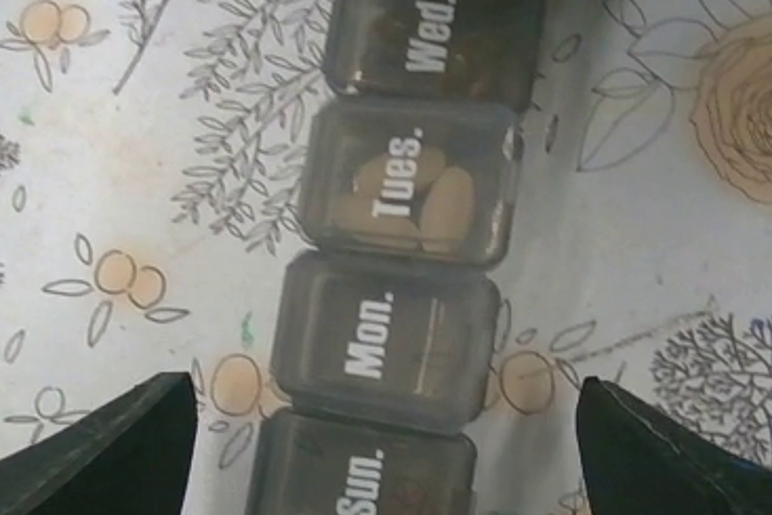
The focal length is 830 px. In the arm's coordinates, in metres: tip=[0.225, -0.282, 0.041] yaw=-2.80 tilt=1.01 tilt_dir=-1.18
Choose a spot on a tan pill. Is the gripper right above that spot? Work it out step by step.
Tan pill: pixel (449, 204)
Where the gripper would land: (386, 397)
Offset right in the image ~ 0.012 m
Offset up in the image ~ 0.035 m
Image right, in the arm's axes = (cos(yaw), sin(yaw)) = (cos(-2.80), sin(-2.80)) = (-0.942, -0.335)
Image up, in the arm's axes = (-sin(yaw), cos(yaw)) = (0.335, -0.942)
Move = offset right * image right + offset up * image up = 0.012 * (-0.942, -0.335) + 0.035 * (0.335, -0.942) = (0.000, -0.037) m
Target = tip + move = (0.225, -0.282) + (0.000, -0.037) = (0.225, -0.319) m
Length of the move = sqrt(0.000**2 + (-0.037)**2) = 0.037 m
Lined up (within 0.02 m)? 0.037 >= 0.02, so no
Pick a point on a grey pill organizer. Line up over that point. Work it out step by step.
Grey pill organizer: pixel (407, 194)
Where the gripper would land: (386, 397)
Offset right in the image ~ 0.005 m
Offset up in the image ~ 0.037 m
Image right, in the arm's axes = (cos(yaw), sin(yaw)) = (cos(-2.80), sin(-2.80)) = (-0.942, -0.335)
Image up, in the arm's axes = (-sin(yaw), cos(yaw)) = (0.335, -0.942)
Move = offset right * image right + offset up * image up = 0.005 * (-0.942, -0.335) + 0.037 * (0.335, -0.942) = (0.008, -0.037) m
Target = tip + move = (0.225, -0.282) + (0.008, -0.037) = (0.233, -0.319) m
Length of the move = sqrt(0.008**2 + (-0.037)**2) = 0.038 m
Lined up before the move (within 0.02 m)? 0.038 >= 0.02, so no
